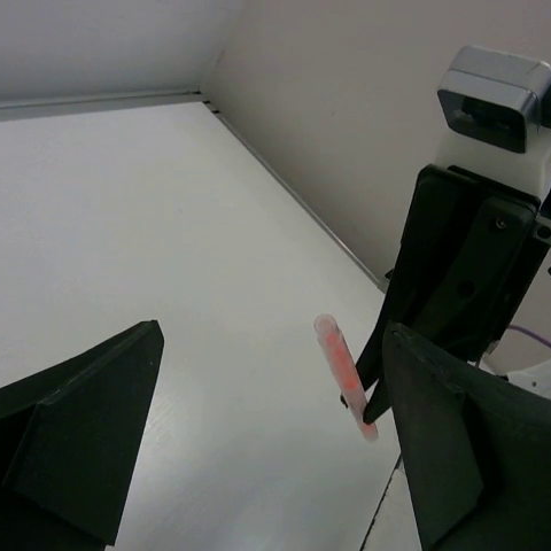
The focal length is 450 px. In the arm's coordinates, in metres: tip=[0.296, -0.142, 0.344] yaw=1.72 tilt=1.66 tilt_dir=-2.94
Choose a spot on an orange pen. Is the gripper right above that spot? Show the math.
Orange pen: at (343, 372)
Spot straight below the gripper: below the picture
Error right in the picture ≈ 0.047 m
Error up in the picture ≈ 0.012 m
Picture right, in the arm's axes = (cos(yaw), sin(yaw)) = (cos(1.72), sin(1.72)) = (-0.149, 0.989)
Picture up, in the arm's axes = (-sin(yaw), cos(yaw)) = (-0.989, -0.149)
Move = error right · picture right + error up · picture up = 0.047 · (-0.149, 0.989) + 0.012 · (-0.989, -0.149) = (-0.019, 0.045) m
Target = tip + move = (0.296, -0.142) + (-0.019, 0.045) = (0.277, -0.097) m
Distance to move = √((-0.019)² + 0.045²) = 0.049 m
Lined up (within 0.02 m)? 0.049 ≥ 0.02, so no
